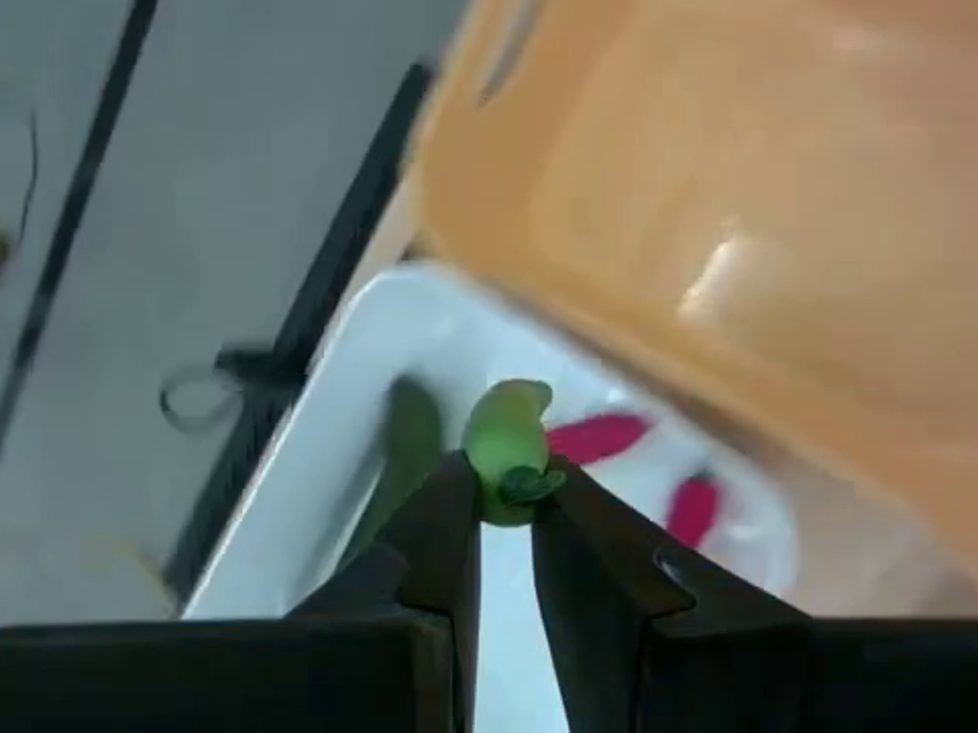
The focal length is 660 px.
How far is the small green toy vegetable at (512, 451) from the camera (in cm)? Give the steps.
Actual size ≈ 1.2 cm
Opposite edges: (467, 458), (546, 447)
Size in pixels = √((546 − 467)² + (458 − 447)²) = 80 px
Depth = focal length × actual size / size in pixels = 660 × 1.2 / 80 = 9.9 cm
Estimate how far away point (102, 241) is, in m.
1.51
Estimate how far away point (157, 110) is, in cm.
142.9
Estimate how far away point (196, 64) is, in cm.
138.0
